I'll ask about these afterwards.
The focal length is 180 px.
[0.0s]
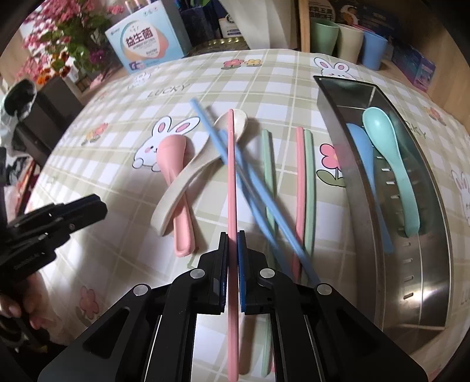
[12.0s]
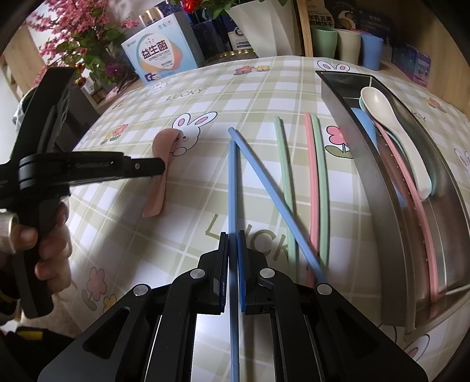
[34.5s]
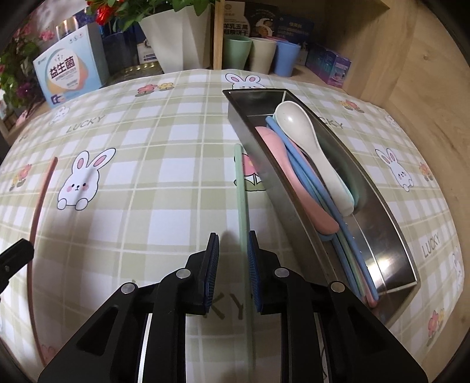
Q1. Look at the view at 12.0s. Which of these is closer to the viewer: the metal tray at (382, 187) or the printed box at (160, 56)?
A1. The metal tray is nearer.

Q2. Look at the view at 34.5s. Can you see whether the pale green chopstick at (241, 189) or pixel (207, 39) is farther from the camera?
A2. Pixel (207, 39) is further away.

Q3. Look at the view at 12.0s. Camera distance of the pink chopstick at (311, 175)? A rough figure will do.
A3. Depth: 15 centimeters.

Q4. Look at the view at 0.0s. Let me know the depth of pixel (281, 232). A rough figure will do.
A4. It's roughly 14 centimeters from the lens.

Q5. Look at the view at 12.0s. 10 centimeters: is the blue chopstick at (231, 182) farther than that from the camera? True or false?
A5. true

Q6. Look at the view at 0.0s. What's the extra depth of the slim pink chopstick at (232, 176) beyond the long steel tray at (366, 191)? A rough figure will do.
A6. Approximately 4 centimeters.

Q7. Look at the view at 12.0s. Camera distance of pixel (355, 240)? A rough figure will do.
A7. I'd estimate 11 centimeters.

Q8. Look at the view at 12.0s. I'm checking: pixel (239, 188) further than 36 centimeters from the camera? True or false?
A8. false

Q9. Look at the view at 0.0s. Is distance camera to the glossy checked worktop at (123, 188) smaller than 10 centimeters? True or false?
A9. false

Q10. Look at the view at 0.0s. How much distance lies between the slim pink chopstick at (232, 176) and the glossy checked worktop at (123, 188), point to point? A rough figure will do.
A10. About 14 centimeters.

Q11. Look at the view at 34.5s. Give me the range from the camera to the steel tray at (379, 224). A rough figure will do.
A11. It's 12 centimeters away.

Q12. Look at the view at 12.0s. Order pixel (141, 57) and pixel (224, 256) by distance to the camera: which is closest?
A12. Pixel (224, 256) is nearer the lens.

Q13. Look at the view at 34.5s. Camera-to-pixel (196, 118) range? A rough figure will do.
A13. The depth is 23 centimeters.

